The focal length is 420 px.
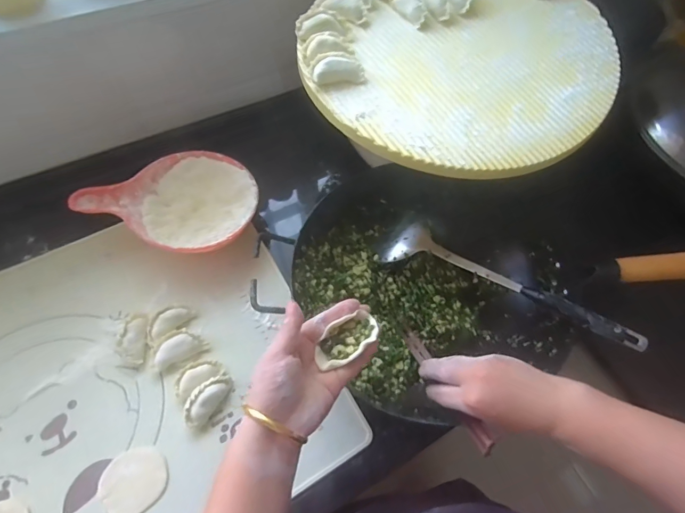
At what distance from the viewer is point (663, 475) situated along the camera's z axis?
0.301 metres

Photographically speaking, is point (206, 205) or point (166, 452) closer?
point (166, 452)

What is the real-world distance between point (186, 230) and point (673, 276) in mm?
628

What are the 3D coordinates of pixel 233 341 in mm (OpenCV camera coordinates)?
(-140, 110, 557)

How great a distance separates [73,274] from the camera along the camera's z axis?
1.956ft

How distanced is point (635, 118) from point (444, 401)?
578 mm

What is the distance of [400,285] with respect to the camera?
568 mm

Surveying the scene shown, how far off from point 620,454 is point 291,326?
0.282 meters

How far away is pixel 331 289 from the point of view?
0.529 meters

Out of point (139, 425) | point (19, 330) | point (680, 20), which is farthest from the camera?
point (680, 20)

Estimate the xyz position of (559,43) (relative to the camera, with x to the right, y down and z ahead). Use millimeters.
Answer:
(281, -275, 511)

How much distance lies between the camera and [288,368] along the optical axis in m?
0.341

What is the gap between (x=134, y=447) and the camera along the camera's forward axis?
1.644 feet

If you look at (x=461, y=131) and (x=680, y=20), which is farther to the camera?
(x=680, y=20)

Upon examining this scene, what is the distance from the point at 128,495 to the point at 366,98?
50.6 cm

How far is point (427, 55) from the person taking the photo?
1.685 ft

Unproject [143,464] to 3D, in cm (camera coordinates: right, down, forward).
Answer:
(-21.8, 22.9, 48.4)

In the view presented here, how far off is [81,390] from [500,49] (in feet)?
2.193

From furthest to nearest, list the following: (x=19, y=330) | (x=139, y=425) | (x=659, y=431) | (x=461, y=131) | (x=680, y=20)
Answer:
(x=680, y=20) → (x=19, y=330) → (x=139, y=425) → (x=461, y=131) → (x=659, y=431)

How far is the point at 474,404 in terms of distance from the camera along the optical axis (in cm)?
35.9

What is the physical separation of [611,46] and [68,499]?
2.707 ft

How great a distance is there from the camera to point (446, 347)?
21.47 inches

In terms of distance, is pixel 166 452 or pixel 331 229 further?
pixel 331 229
